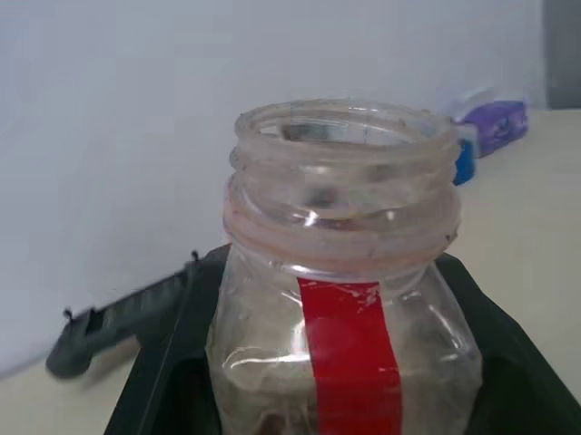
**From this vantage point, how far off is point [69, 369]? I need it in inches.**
Roughly 14.7 inches.

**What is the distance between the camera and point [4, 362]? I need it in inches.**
Roughly 18.7 inches.

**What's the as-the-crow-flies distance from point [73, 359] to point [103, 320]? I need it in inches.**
Roughly 2.1 inches.

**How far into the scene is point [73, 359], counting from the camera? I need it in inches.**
Roughly 14.8 inches.

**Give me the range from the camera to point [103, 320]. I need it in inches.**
Roughly 16.5 inches.

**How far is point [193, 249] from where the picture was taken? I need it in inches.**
Roughly 21.4 inches.

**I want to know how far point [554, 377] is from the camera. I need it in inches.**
Roughly 2.5 inches.

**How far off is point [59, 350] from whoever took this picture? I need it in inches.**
Roughly 15.1 inches.

